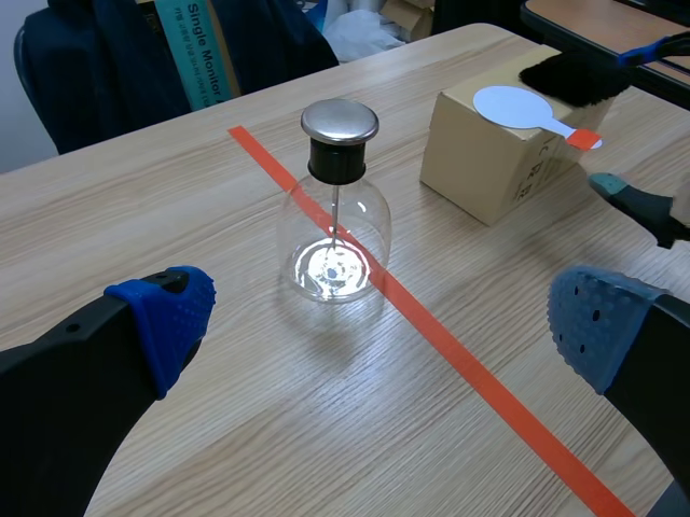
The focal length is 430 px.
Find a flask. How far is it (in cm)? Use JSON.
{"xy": [327, 264], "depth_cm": 33.0}
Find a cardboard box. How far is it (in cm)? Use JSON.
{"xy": [487, 166], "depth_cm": 38.9}
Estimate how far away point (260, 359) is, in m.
0.329
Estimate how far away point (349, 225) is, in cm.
31.0
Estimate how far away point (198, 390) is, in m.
0.311
